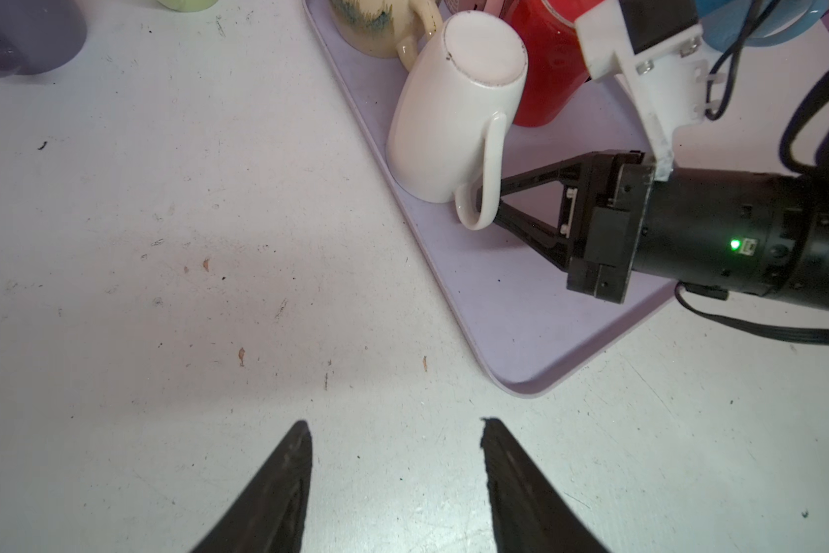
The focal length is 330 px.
Input: If the hand sits mid-frame, which side of it, right or left, has less room to spare because of the purple mug @ (15, 2)?
Output: left
Input: If a push sent the purple mug @ (15, 2) sliding toward the cream mug @ (462, 92), which direction would it head from the camera's viewpoint, left or right?
Output: right
